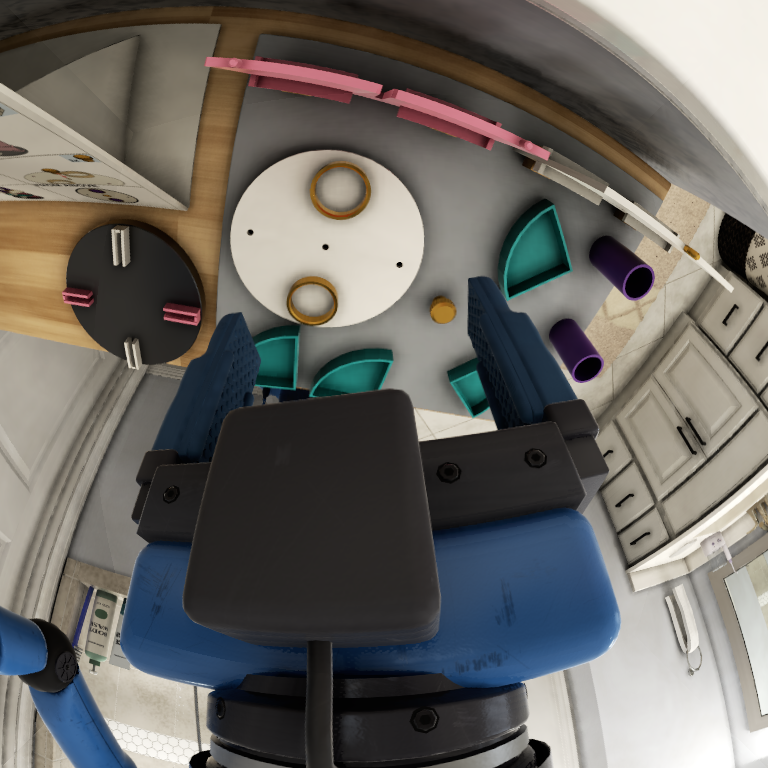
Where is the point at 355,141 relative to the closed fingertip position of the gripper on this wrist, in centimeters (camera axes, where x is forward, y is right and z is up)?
(12.8, -1.4, 19.1)

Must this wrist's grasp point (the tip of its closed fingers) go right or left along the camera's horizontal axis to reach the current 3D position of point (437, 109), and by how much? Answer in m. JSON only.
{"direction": "right", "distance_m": 0.038}

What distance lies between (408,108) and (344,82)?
10.8 cm

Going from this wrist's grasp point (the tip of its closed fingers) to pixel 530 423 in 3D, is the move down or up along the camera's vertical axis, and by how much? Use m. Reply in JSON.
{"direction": "down", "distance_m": 0.038}

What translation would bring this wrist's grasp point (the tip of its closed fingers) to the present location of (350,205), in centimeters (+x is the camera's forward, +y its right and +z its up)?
(15.4, -1.9, 13.5)

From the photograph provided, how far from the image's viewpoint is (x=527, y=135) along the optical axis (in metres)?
0.280

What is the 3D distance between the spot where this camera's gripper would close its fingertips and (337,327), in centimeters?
27.5

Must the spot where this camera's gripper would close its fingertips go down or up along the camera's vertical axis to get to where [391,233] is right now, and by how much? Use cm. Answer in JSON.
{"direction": "up", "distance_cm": 11.5}

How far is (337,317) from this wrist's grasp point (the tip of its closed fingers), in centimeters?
24.5

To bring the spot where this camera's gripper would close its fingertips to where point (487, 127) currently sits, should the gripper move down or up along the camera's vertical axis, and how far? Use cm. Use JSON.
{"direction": "up", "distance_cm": 10.3}

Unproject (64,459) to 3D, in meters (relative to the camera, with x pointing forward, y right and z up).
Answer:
(0.888, -1.055, -0.249)

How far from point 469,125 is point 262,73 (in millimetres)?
124

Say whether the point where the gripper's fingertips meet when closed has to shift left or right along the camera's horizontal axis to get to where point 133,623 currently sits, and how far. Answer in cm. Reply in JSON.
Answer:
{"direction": "left", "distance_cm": 3.6}

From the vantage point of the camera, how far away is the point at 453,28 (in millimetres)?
203

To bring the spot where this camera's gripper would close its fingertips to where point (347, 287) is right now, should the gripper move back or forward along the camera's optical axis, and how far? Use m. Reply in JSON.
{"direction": "forward", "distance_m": 0.214}

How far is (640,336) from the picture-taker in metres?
1.514

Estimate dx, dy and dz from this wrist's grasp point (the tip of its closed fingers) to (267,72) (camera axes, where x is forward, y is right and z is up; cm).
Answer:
(-1.9, -4.8, 13.2)

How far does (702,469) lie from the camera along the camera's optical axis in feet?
3.682

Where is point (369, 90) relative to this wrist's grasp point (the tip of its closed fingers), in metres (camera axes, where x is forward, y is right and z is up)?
(-0.017, 0.005, 0.113)

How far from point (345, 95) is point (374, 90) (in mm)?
100
